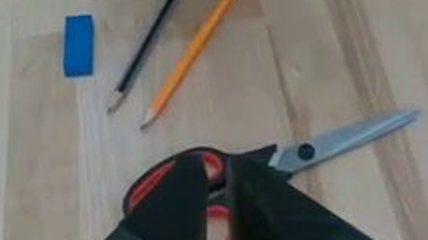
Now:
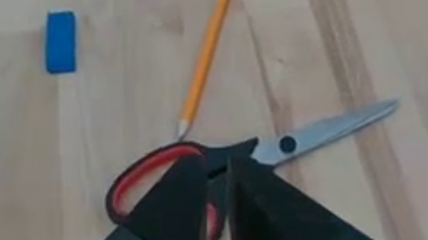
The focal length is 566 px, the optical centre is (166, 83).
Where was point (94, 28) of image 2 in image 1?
[113, 32]
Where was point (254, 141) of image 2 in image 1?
[272, 148]
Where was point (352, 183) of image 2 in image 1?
[370, 191]
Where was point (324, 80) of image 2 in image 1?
[343, 88]
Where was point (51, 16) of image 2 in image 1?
[69, 20]
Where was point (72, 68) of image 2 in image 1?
[89, 71]
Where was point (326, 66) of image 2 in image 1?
[344, 74]
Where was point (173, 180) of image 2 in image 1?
on the gripper
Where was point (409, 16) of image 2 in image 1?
out of view
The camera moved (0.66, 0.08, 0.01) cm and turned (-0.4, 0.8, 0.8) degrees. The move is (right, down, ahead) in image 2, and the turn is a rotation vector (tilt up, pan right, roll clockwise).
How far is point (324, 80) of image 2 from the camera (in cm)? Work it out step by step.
Same point in image 1: (343, 88)
Lens distortion: small
Corrected for the turn = (343, 88) rotated by (0.4, -0.8, -0.8) degrees = (334, 82)
Disparity in x = 334 - 324 = 10 px
Pixels from centre = 334 - 166 = 168 px
Depth = (focal length * move right - pixels from centre * move ahead) / disparity = (566 * 0.66 - 168 * 0.01) / 10 = (373.56 - 1.68) / 10 = 371.88 / 10 = 37.2 cm
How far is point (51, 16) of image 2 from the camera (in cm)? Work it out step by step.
Same point in image 1: (69, 20)
Lens distortion: small
Corrected for the turn = (69, 20) rotated by (0.4, -0.8, -0.8) degrees = (60, 17)
Disparity in x = 60 - 51 = 9 px, too small to triangulate
Depth ~ 42.1 cm
